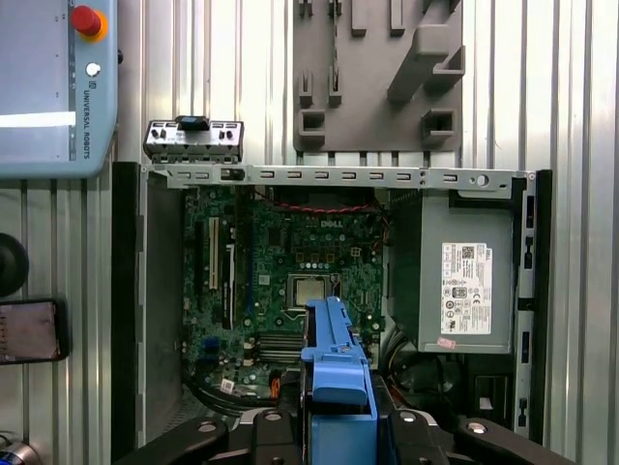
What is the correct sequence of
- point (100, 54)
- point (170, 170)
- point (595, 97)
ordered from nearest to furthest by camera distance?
point (170, 170), point (100, 54), point (595, 97)

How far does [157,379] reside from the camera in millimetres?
365

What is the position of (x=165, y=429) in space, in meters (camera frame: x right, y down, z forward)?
(-0.154, 0.205, 0.405)

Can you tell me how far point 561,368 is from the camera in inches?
19.03

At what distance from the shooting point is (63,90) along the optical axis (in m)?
0.45

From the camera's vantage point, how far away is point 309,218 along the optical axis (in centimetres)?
46.5

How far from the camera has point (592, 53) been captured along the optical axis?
47.5cm

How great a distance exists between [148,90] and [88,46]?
7.6 cm

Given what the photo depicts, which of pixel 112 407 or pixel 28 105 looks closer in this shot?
pixel 112 407

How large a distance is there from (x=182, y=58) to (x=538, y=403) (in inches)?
20.97

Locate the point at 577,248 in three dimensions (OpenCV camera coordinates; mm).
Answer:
(340, 14, 480)

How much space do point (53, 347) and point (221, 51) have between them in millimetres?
429

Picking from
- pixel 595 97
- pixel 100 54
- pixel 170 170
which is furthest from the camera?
pixel 595 97

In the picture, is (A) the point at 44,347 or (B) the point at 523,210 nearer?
(B) the point at 523,210

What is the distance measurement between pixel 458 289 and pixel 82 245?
0.45 meters

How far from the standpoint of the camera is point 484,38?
0.48 metres

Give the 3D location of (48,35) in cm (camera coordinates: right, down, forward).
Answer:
(-31.1, -24.0, 45.1)

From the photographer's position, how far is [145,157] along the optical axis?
1.592ft

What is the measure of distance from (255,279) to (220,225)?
79 mm

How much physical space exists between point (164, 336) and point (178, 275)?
8.1 cm

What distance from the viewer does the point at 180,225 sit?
460 millimetres

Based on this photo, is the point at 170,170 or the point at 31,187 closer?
the point at 170,170

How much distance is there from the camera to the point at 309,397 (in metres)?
0.12
